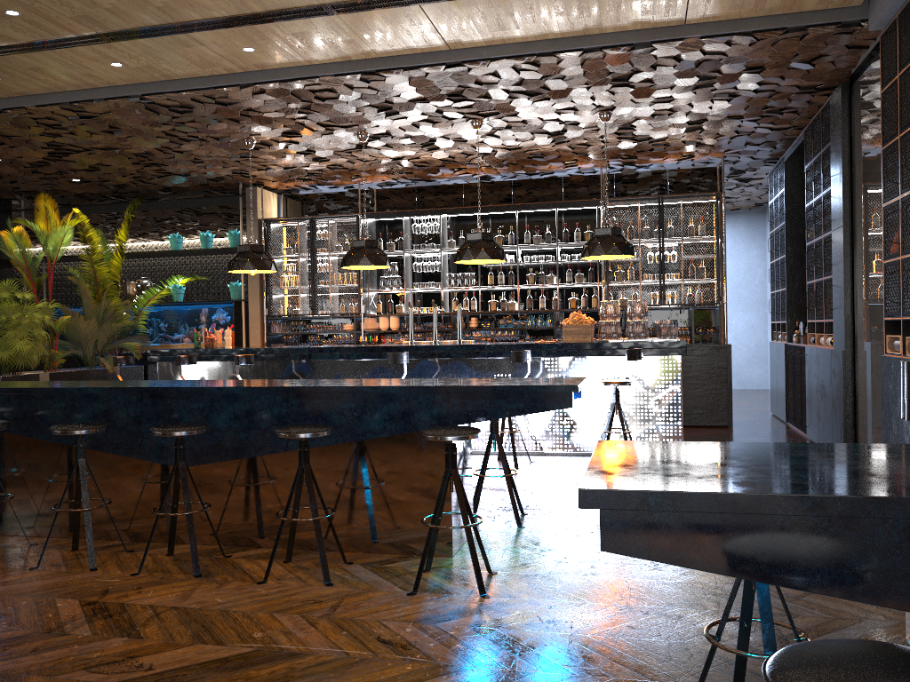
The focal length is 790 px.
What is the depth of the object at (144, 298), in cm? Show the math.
Edges: (129, 298), (160, 299)
Real span ≈ 50.6 cm
Apparent span = sqrt((160 - 129)^2 + (299 - 298)^2) = 31 px
Distance from the camera = focal length * real span / apparent span = 790 * 50.6 / 31 = 1289.5 cm
